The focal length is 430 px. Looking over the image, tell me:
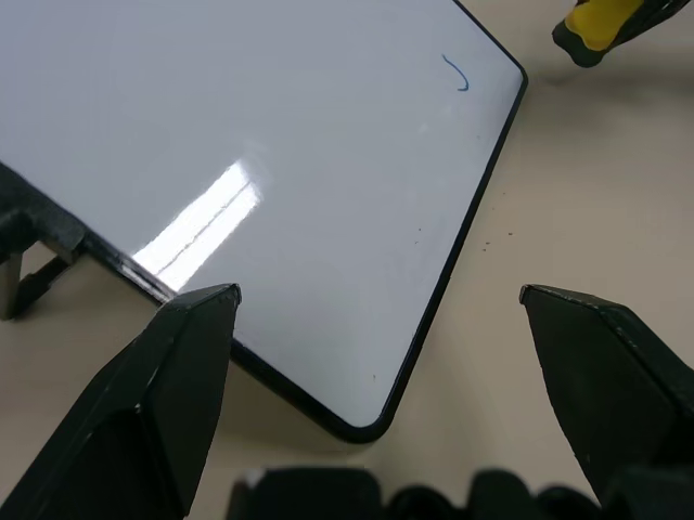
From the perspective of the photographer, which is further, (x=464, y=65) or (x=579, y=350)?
(x=464, y=65)

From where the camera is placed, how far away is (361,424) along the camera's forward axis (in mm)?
127

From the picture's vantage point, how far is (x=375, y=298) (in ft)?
0.497

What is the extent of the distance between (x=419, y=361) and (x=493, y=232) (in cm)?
7.5

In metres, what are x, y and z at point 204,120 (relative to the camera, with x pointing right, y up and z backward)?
(-0.047, 0.047, -0.141)

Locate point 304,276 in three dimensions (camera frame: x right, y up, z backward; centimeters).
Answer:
(-1.4, -0.5, -14.1)

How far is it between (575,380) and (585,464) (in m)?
0.015

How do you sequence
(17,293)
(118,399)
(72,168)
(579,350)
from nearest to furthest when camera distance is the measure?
(118,399) < (579,350) < (72,168) < (17,293)

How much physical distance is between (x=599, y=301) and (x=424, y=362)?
7.8cm

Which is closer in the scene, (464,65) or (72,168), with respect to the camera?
(72,168)

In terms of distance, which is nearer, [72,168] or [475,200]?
[72,168]

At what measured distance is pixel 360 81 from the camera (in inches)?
7.57

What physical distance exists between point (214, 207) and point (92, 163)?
35 mm

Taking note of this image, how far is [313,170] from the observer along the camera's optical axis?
0.160m

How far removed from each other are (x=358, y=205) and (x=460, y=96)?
0.346ft

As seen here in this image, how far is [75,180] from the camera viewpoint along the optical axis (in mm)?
113

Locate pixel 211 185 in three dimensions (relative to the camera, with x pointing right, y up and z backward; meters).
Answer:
(-0.042, 0.024, -0.134)

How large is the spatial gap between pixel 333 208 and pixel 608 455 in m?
0.113

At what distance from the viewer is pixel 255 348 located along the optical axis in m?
0.121

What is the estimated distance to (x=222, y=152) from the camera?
14.1 centimetres

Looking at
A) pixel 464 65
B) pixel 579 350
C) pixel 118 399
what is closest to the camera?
pixel 118 399

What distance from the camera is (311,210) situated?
0.153m

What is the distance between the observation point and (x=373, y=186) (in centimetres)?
17.2
